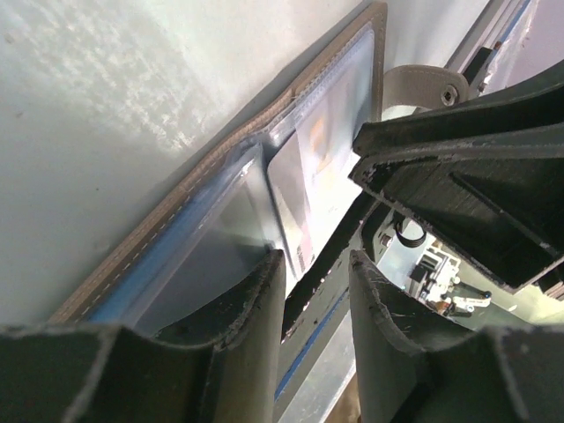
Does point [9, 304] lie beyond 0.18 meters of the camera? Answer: No
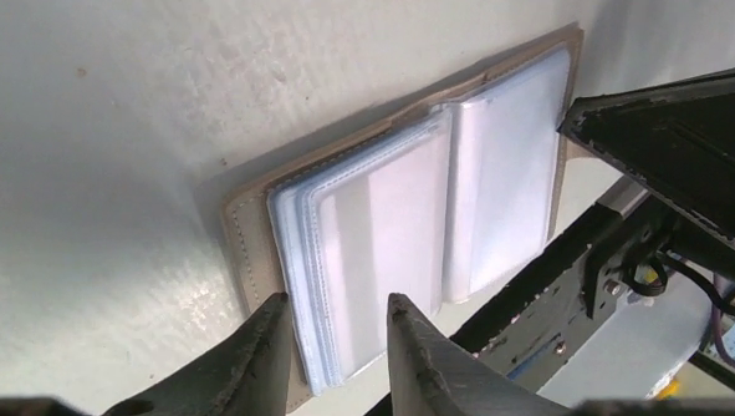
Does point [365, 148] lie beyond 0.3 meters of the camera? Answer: No
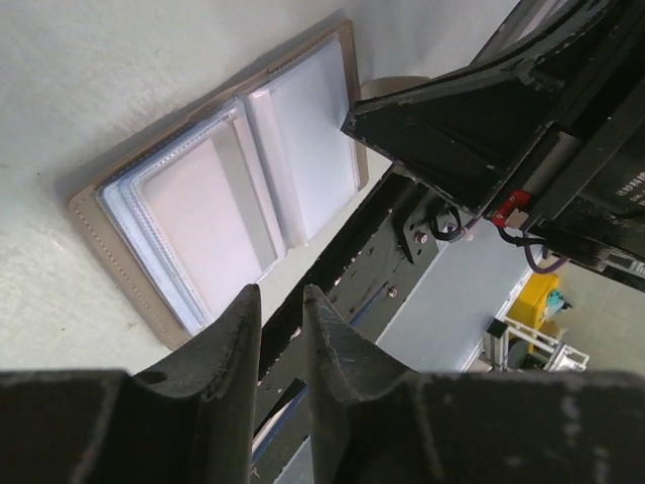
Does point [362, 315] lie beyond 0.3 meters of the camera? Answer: Yes
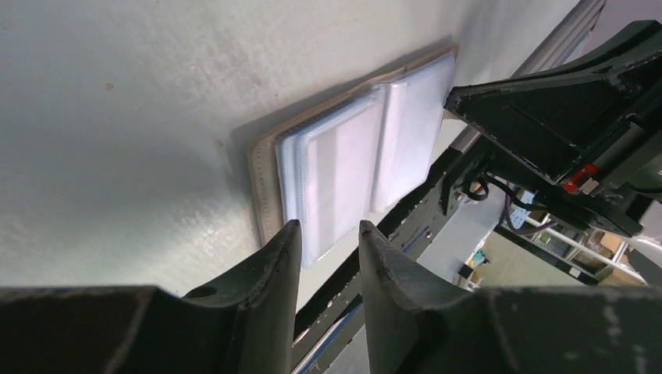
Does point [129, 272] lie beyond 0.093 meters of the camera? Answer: Yes
